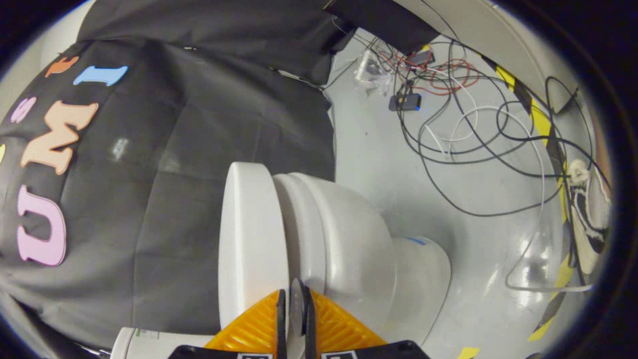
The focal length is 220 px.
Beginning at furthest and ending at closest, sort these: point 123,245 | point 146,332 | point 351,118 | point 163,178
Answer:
point 351,118 → point 163,178 → point 123,245 → point 146,332

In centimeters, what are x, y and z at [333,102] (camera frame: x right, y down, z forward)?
(7.9, -43.9, 103.7)

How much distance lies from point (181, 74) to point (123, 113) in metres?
0.32

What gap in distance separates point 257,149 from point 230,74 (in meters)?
0.43

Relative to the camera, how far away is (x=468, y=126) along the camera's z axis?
39.6cm

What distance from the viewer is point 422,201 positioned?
0.49 metres

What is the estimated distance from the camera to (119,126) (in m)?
0.52

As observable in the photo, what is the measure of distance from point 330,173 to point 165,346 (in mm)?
886

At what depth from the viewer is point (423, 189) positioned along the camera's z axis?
1.632 feet

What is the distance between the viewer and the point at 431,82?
49.7cm

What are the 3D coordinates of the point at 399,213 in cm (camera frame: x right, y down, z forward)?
(21.3, 9.8, 55.2)

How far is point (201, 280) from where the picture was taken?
0.55 metres

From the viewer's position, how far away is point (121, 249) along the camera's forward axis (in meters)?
0.43

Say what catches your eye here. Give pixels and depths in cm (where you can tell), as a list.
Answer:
- grey floor (384, 172): 64.4 cm
- white toilet lid (252, 239)
- toilet bowl (350, 246)

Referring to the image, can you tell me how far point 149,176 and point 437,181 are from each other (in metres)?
0.82

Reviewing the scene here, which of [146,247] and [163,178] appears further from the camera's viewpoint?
[163,178]

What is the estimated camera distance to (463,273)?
0.33 meters

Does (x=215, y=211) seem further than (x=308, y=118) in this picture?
No
